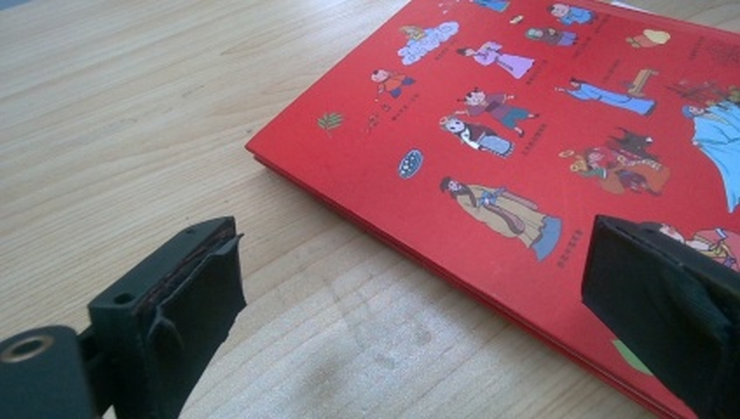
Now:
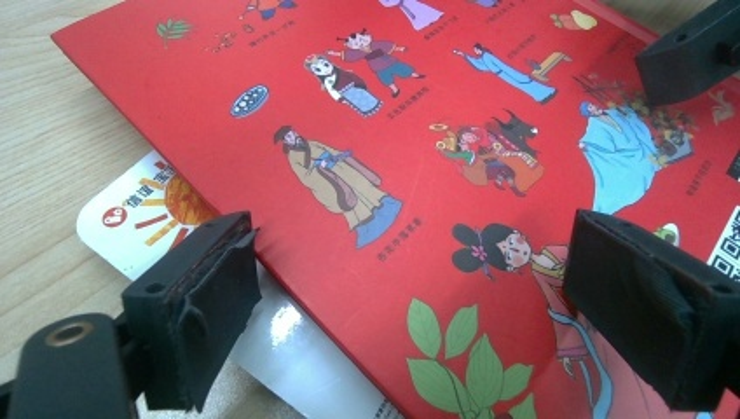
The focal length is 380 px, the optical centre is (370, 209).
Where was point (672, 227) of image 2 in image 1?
out of view
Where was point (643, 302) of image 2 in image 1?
on the gripper
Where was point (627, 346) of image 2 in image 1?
on the gripper
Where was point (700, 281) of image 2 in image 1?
on the gripper
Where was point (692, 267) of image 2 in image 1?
on the gripper
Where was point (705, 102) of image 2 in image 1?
out of view
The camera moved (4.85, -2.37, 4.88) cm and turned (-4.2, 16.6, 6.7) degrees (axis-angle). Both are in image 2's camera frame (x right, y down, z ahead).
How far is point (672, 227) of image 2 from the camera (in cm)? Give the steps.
Same point in image 1: out of view, so can't triangulate
Depth ~ 10.2 cm
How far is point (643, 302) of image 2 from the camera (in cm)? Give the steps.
Same point in image 1: it moves with the camera, so can't triangulate
Depth ~ 6.7 cm
